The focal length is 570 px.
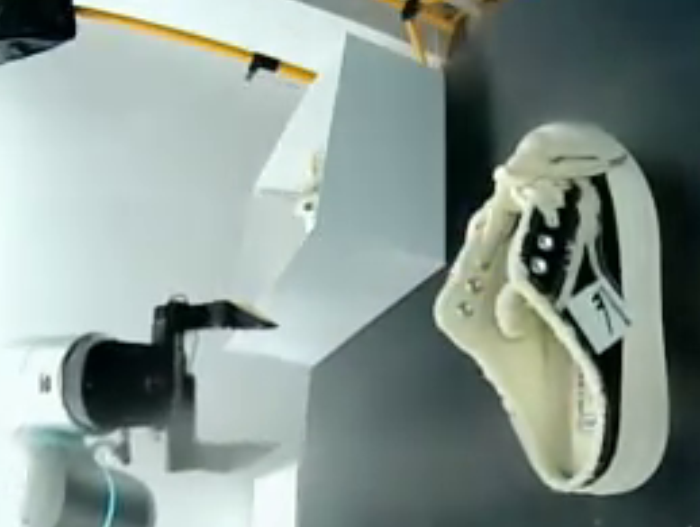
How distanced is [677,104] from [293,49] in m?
1.978

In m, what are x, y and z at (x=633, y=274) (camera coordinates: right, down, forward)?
(0.166, 0.002, 0.308)

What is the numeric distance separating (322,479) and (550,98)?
0.546 meters

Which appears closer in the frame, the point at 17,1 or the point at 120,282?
the point at 17,1

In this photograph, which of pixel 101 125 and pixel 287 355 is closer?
pixel 287 355

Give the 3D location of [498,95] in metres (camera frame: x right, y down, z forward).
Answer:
(0.148, -0.179, 0.567)

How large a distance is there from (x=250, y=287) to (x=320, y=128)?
0.267 meters

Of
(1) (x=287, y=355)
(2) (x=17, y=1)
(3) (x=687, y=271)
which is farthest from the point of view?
(2) (x=17, y=1)

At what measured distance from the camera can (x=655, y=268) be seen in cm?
31.3

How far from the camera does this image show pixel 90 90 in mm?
1794

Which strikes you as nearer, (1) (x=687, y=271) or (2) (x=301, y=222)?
(1) (x=687, y=271)

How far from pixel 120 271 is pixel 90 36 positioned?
949 millimetres

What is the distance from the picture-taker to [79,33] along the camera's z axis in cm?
185.3

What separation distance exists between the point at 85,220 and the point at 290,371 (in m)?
0.808

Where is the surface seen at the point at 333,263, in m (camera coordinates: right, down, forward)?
(-0.017, 0.000, 0.582)

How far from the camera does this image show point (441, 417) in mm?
497

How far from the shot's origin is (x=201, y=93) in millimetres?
1941

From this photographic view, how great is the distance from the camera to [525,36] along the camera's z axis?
0.546 meters

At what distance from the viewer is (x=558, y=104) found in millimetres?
464

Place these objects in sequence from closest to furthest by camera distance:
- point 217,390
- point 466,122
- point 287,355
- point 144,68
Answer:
point 466,122, point 287,355, point 217,390, point 144,68

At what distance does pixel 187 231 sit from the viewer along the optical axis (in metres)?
1.758

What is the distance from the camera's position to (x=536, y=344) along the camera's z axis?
33.9cm

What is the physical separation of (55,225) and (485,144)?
4.848ft
